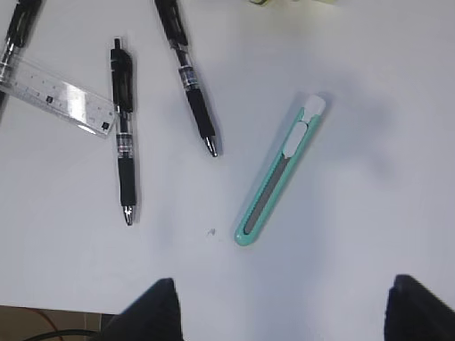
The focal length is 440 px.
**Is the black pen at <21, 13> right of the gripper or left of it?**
left

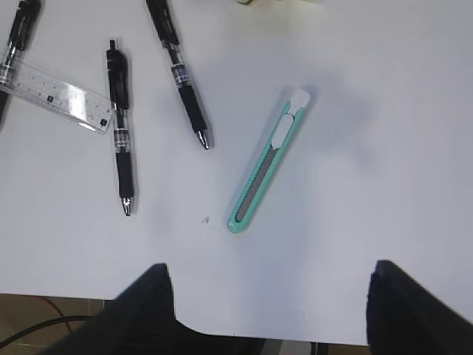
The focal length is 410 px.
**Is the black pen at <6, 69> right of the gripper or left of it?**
left

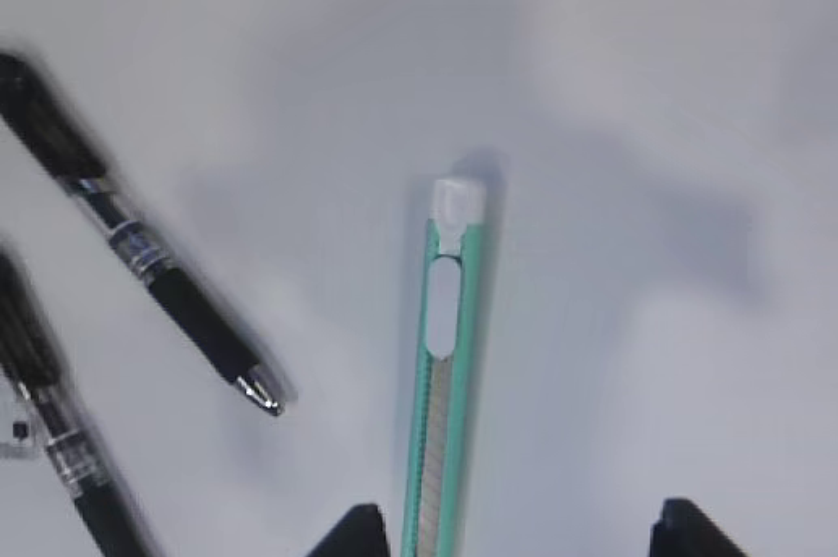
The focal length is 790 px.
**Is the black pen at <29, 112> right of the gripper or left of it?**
left

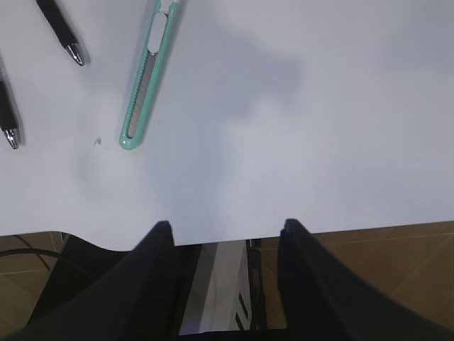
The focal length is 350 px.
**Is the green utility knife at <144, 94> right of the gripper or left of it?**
left

